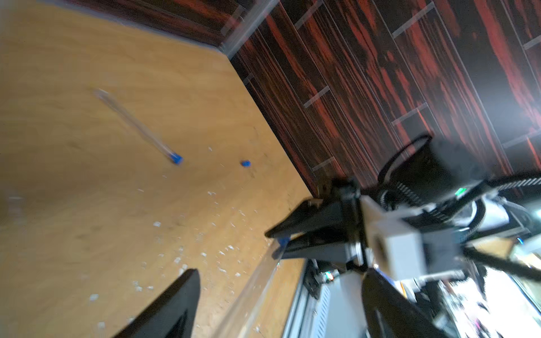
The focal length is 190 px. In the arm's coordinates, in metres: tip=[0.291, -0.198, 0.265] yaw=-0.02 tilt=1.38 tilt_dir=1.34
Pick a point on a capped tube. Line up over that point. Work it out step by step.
Capped tube: pixel (137, 125)
Spot straight below the gripper: below the image
Gap right in the image ≈ -0.116 m
Gap up in the image ≈ 0.269 m
Image right, in the arm's axes = (cos(yaw), sin(yaw)) = (cos(-0.02), sin(-0.02)) = (1.000, -0.020)
Image up, in the arm's axes = (-sin(yaw), cos(yaw)) = (0.020, 1.000)
Move = gap right × image right + gap up × image up = -0.116 × (1.000, -0.020) + 0.269 × (0.020, 1.000) = (-0.111, 0.271) m
Target = tip + move = (0.291, -0.198) + (-0.111, 0.271) = (0.180, 0.073) m
Length of the move = √((-0.111)² + 0.271²) = 0.293 m
Lined up before the move (within 0.02 m)? 0.293 ≥ 0.02, so no
